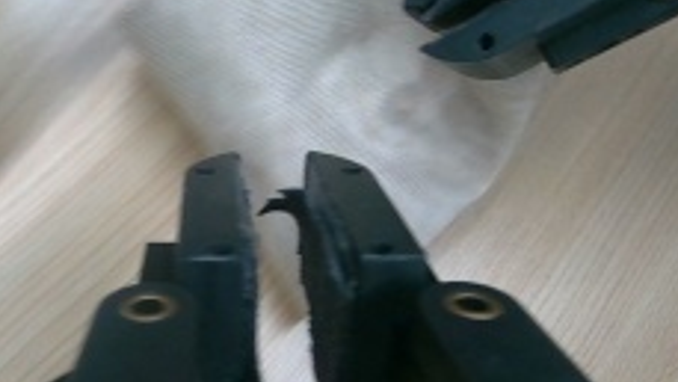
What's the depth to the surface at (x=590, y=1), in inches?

Approx. 4.5 in.

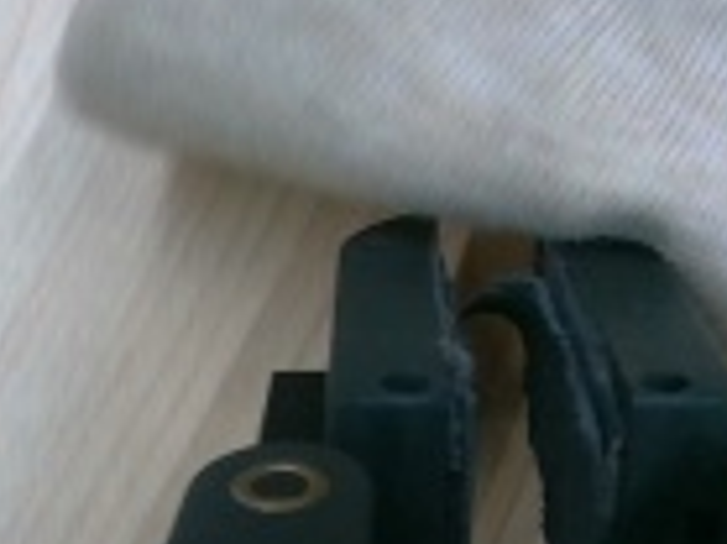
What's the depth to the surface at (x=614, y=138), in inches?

Approx. 3.0 in.

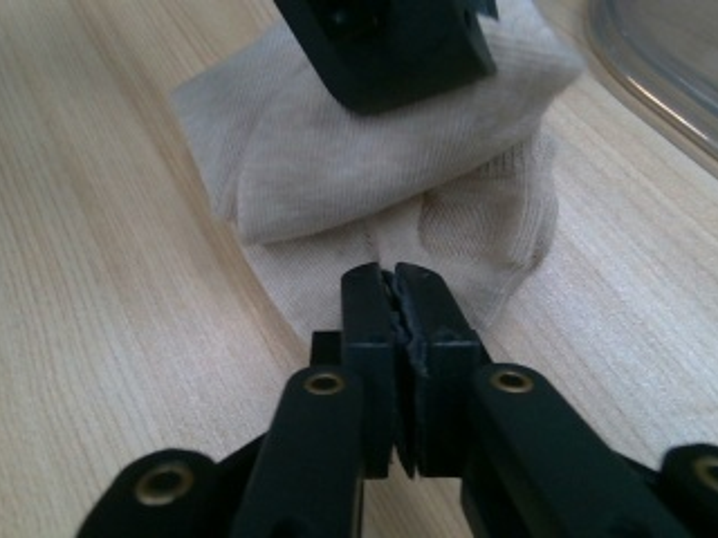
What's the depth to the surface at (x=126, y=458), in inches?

Approx. 4.4 in.

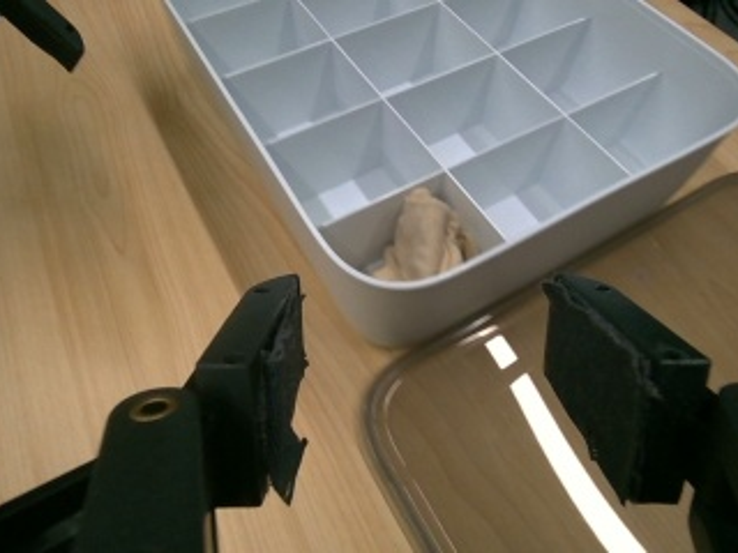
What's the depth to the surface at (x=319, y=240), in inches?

Approx. 8.0 in.

